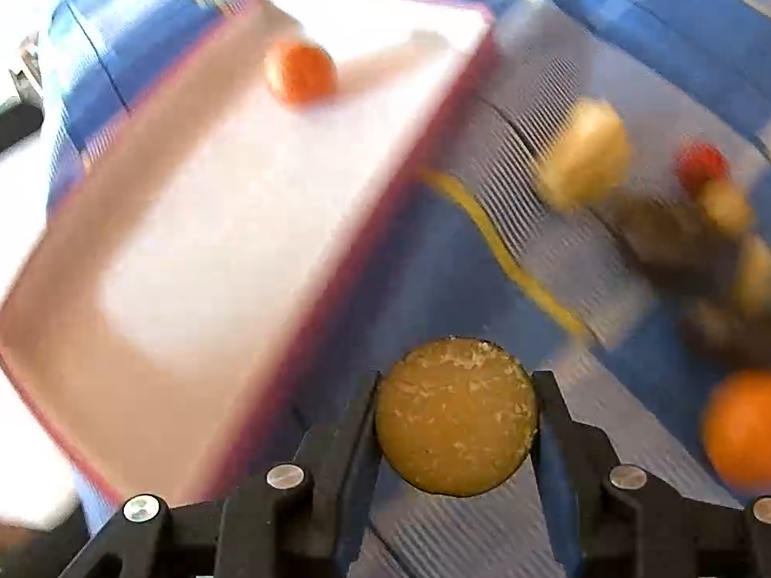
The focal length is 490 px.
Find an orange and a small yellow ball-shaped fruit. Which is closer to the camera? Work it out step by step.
Orange: at (753, 414), depth ≈ 13.9 cm
Small yellow ball-shaped fruit: at (458, 399), depth ≈ 9.9 cm
Compare the depths: 9.9 < 13.9
Closer to the camera: small yellow ball-shaped fruit
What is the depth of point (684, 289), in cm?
18.1
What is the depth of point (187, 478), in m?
0.164
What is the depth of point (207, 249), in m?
0.223
